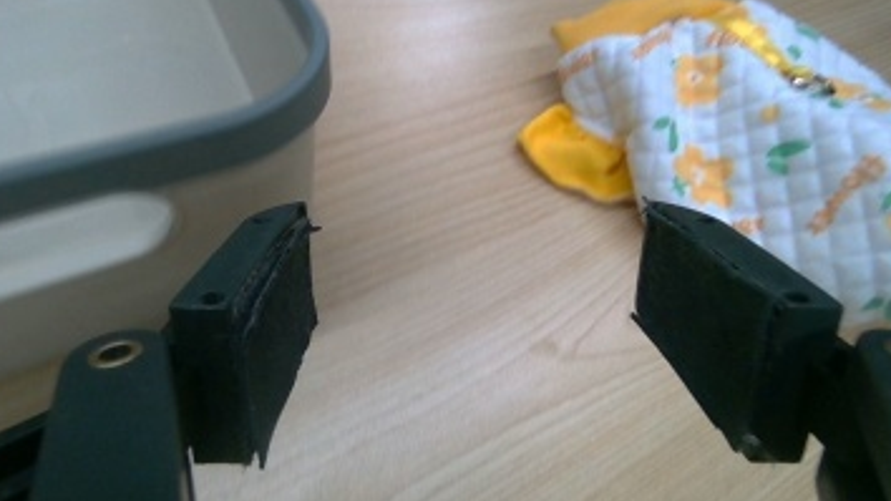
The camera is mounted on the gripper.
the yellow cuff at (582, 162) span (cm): 5.7
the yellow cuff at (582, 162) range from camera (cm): 24.9
